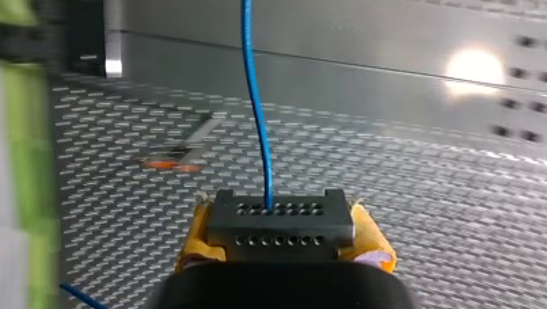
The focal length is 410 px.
camera proximity the point at (90, 220) vs the point at (384, 4):
point at (384, 4)
proximity winner the point at (25, 236) vs the point at (363, 42):
point at (363, 42)
the point at (417, 277) observed depth (cm):
49.0
